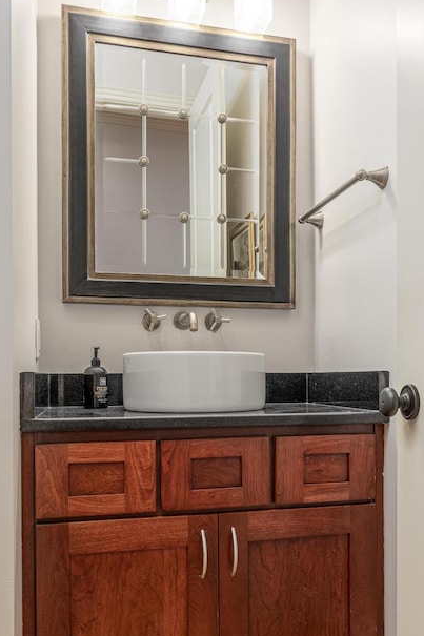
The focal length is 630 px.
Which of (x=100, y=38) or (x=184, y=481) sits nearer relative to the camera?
(x=184, y=481)

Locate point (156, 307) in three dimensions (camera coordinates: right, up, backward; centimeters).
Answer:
(-17, 3, -199)

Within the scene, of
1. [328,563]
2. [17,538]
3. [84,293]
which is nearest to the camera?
[17,538]

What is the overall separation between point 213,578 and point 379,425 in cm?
55

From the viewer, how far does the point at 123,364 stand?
179 cm

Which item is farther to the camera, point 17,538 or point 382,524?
point 382,524

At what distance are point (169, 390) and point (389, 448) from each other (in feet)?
1.82

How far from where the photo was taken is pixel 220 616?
138cm

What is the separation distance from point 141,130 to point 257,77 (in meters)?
0.43

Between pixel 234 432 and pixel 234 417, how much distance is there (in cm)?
4

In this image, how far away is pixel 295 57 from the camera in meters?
2.15

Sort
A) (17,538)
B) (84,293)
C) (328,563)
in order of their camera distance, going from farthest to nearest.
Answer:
1. (84,293)
2. (328,563)
3. (17,538)

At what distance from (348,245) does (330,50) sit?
629 millimetres

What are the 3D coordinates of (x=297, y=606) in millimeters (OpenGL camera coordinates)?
(200, -682, -1427)

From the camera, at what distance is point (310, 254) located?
84.0 inches

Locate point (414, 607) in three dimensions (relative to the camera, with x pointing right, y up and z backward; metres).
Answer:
(0.34, -0.48, -0.99)

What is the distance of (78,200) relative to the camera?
1967 mm

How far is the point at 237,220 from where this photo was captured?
2064 millimetres

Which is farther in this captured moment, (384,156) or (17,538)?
(384,156)

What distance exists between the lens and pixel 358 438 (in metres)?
1.51

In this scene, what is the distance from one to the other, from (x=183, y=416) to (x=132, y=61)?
1.18 m

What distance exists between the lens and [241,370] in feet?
5.12

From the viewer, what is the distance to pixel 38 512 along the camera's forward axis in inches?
52.6
